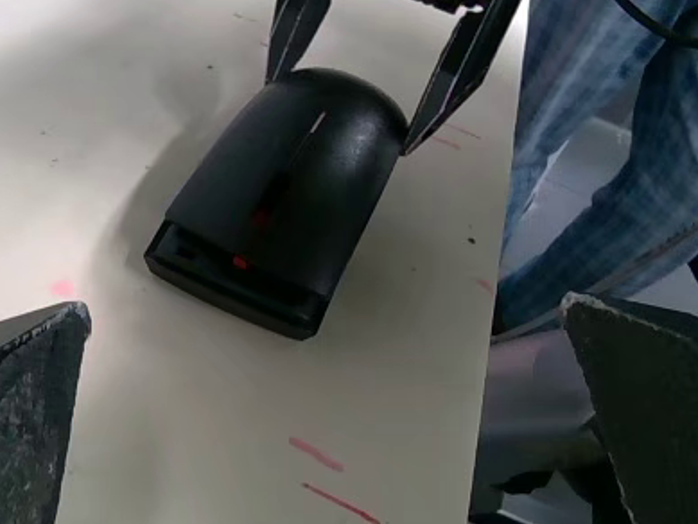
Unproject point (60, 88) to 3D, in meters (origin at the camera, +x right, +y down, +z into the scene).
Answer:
(-0.115, -0.069, 0.268)

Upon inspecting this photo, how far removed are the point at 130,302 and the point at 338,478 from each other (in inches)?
3.09

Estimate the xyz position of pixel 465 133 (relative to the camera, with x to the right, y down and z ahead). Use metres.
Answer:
(0.056, -0.063, 0.354)

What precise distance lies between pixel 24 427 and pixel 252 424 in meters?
0.119

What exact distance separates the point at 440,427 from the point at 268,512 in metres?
0.062

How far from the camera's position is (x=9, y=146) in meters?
0.234

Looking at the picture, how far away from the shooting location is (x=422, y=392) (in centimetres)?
22.1

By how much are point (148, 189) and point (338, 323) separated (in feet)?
0.271

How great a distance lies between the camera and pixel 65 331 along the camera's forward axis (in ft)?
0.297

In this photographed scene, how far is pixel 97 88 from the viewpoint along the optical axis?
277mm

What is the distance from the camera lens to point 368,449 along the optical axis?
0.198 m

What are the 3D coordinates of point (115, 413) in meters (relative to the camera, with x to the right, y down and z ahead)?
(-0.060, 0.039, 0.176)

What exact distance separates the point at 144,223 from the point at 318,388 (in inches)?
3.20

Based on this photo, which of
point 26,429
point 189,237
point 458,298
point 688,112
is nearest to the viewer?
point 26,429

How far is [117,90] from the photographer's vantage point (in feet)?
0.921

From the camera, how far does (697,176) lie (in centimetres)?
91.9

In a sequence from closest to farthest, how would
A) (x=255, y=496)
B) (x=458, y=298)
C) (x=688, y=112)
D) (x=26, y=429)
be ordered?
1. (x=26, y=429)
2. (x=255, y=496)
3. (x=458, y=298)
4. (x=688, y=112)

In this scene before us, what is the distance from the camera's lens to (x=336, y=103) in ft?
0.814

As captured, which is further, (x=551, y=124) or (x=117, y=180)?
(x=551, y=124)

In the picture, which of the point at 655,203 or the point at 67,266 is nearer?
the point at 67,266

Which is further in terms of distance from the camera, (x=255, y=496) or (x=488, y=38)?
(x=488, y=38)

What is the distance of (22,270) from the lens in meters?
0.198

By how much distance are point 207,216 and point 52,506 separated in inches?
5.28
